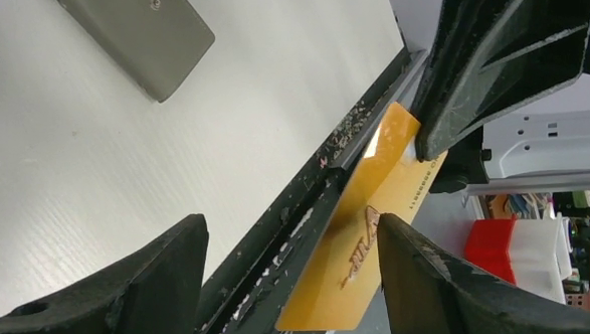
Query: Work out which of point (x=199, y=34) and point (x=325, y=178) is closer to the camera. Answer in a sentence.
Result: Point (x=199, y=34) is closest.
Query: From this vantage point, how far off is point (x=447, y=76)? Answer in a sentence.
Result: I'd estimate 6.1 inches.
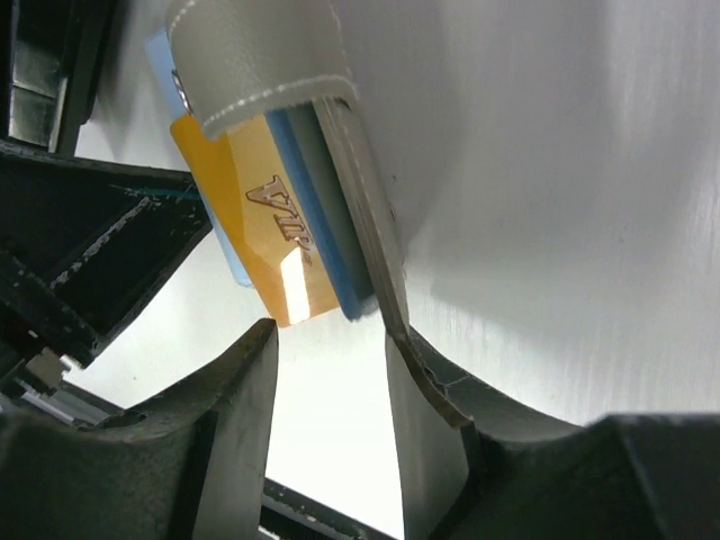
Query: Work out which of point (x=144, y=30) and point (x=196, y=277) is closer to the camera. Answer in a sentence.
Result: Point (x=144, y=30) is closest.
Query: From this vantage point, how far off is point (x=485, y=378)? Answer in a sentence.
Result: I'd estimate 6.4 inches.
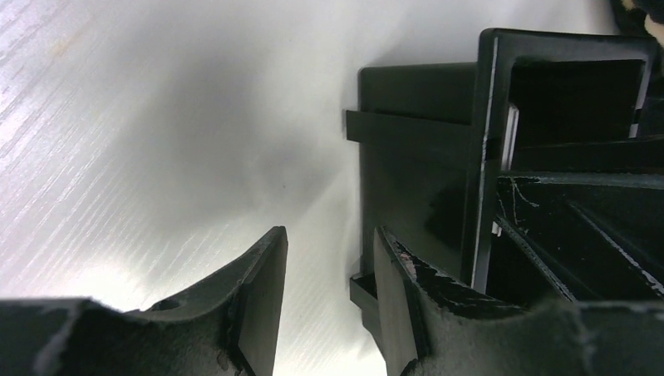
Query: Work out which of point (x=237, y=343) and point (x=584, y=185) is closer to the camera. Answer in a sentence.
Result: Point (x=237, y=343) is closest.
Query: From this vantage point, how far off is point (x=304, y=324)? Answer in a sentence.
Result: I'd estimate 7.5 inches.
